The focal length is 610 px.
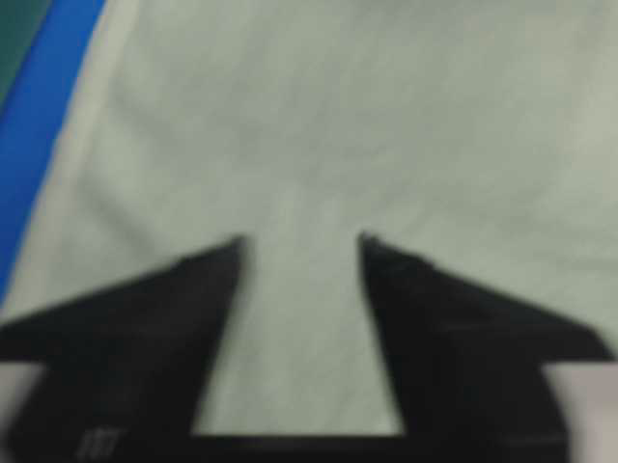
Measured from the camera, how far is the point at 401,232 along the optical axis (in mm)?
368

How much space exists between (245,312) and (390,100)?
0.159 meters

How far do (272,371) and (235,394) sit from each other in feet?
0.083

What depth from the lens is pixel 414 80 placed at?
389 mm

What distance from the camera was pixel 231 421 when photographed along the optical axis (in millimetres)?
352

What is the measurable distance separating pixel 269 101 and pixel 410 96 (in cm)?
8.9

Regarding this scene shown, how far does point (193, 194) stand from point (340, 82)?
0.117 m

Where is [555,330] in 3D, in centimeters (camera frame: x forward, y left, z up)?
(9.4, -3.9, -1.6)

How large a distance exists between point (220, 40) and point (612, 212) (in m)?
0.267

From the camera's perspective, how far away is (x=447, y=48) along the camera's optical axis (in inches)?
15.44

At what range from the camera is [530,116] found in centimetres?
37.8

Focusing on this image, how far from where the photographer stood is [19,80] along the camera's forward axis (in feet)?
1.348

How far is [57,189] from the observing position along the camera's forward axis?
0.391 m

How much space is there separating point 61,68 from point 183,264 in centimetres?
30.1

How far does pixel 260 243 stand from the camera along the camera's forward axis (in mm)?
374

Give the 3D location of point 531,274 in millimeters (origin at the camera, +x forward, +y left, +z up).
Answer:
(355, -135, -27)

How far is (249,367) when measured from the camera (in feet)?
1.174

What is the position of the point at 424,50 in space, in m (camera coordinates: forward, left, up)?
(0.393, -0.081, 0.113)
